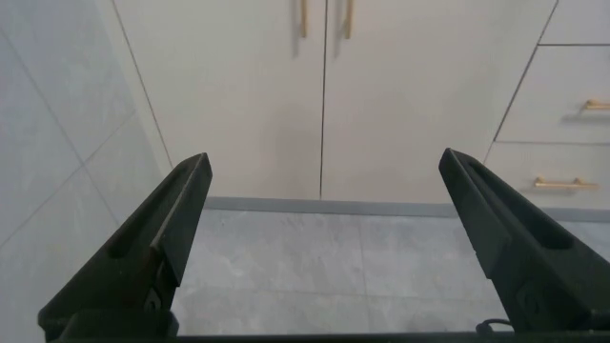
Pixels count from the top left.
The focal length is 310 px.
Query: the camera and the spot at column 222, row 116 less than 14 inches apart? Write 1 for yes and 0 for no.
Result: 0
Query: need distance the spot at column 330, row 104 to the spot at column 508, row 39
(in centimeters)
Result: 36.8 centimeters
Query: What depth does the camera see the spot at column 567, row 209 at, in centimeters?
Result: 86.7 centimeters
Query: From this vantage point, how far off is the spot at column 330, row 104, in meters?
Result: 0.703 meters
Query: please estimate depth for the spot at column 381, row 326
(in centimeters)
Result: 73.0 centimeters
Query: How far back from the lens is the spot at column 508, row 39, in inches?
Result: 23.0 inches
